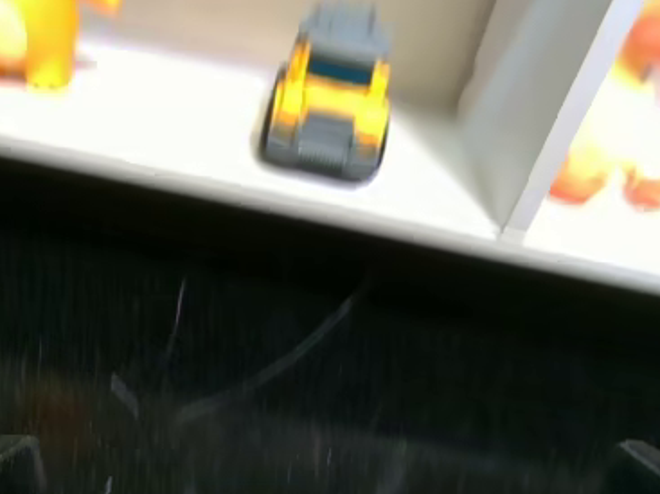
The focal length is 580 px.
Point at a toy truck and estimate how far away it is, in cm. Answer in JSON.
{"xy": [328, 110], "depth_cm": 27.2}
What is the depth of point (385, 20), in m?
0.410
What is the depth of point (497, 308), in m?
0.413
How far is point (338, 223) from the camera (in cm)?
29.6
